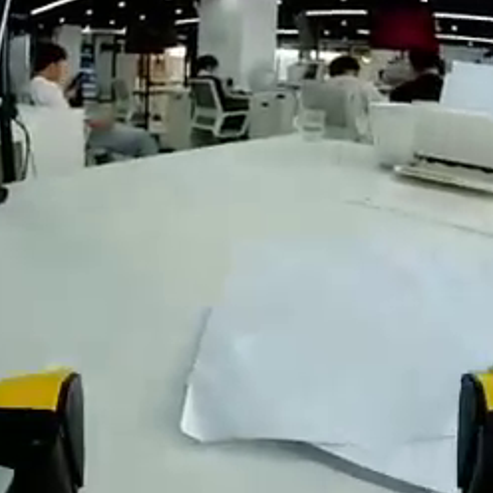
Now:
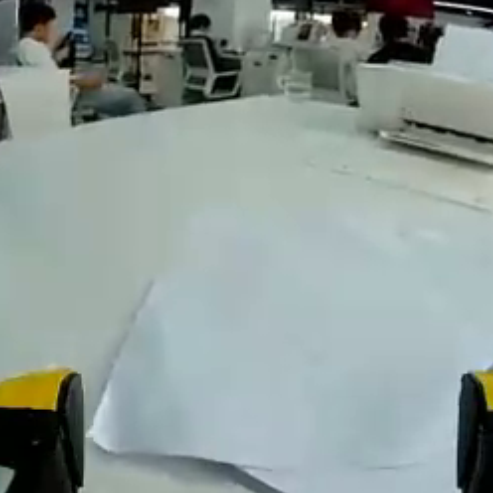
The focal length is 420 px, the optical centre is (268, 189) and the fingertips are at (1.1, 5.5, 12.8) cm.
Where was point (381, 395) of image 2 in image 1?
[419, 385]
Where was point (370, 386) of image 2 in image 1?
[408, 379]
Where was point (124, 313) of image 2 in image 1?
[186, 332]
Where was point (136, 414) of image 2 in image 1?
[218, 409]
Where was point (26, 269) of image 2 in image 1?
[80, 294]
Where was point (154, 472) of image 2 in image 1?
[240, 454]
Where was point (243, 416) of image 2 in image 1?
[309, 405]
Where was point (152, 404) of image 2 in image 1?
[231, 401]
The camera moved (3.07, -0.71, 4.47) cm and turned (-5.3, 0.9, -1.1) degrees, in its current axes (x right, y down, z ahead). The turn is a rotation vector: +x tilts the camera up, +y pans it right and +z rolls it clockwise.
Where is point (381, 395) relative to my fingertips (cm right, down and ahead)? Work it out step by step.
Same point in image 1: (419, 385)
Lens distortion: too large to triangulate
Depth by eye ≈ 20.4 cm
Right of the camera ≈ 6.1 cm
Down from the camera ≈ 11.3 cm
From the fingertips = (right, down, depth) − fingertips = (6.1, 11.3, 20.4) − (1.1, 5.5, 12.8) = (5.0, 5.8, 7.6) cm
Is that point where the fingertips would close? no
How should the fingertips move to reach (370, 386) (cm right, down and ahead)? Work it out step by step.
Same point in image 1: (408, 379)
Lens distortion: too large to triangulate
Depth by eye ≈ 21.1 cm
Right of the camera ≈ 5.7 cm
Down from the camera ≈ 11.0 cm
From the fingertips = (right, down, depth) − fingertips = (5.7, 11.0, 21.1) − (1.1, 5.5, 12.8) = (4.6, 5.5, 8.3) cm
Is that point where the fingertips would close? no
